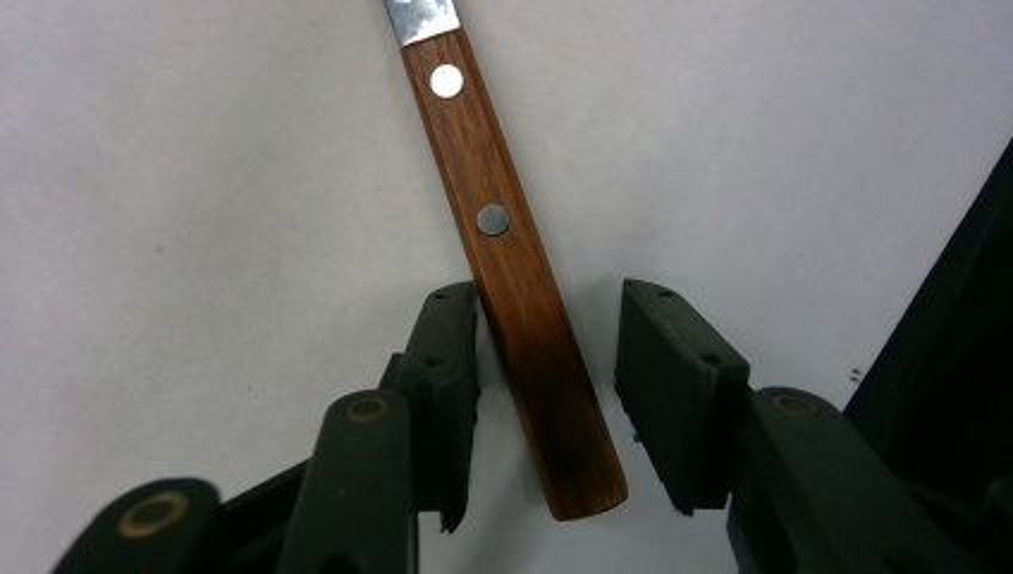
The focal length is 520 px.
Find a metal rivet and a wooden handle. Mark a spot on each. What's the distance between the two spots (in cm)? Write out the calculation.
Metal rivet: at (493, 218), depth ~ 9.8 cm
Wooden handle: at (538, 352), depth ~ 9.9 cm
Difference across the image ~ 2.7 cm
Depth difference = 9.9 - 9.8 = 0.1 cm
Straight-line distance = sqrt(difference across the image**2 + depth difference**2) = sqrt(2.7**2 + 0.1**2) = 2.7 cm
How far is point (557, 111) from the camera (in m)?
0.108
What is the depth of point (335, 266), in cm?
11.0
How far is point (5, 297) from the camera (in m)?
0.110
